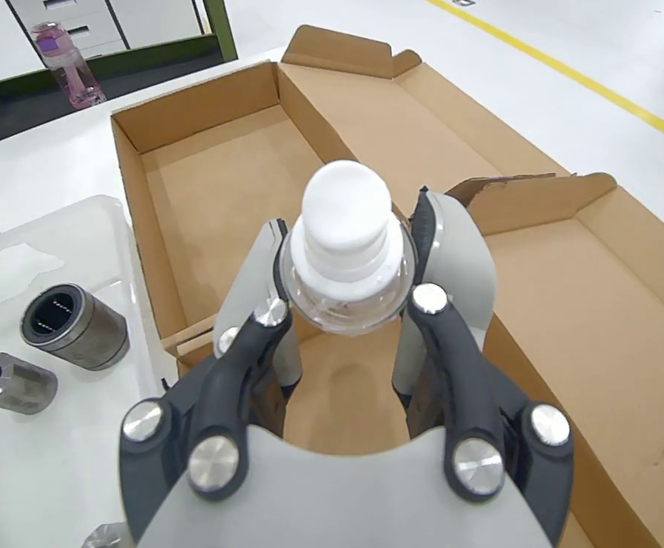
Which one's nearer, the steel bushing at pixel 12,382 or the white cap at pixel 348,237?
1. the white cap 2. the steel bushing
1
Depth estimate for the black-bored bearing sleeve at pixel 75,327, please.
1. 1.053 m 2. 0.282 m 3. 0.545 m
2
Point 413,90 — depth?
1. 0.999 m 2. 0.515 m 3. 1.940 m 4. 3.765 m
2
What's the depth of point 60,157 in this frame?
1. 0.196 m 2. 0.488 m 3. 0.310 m
2
From the camera, how far is point 219,7?
1. 0.220 m 2. 0.365 m 3. 0.604 m
3
Can you tell me whether point 474,51 or point 252,134 is closer to the camera?
1. point 252,134 2. point 474,51
1
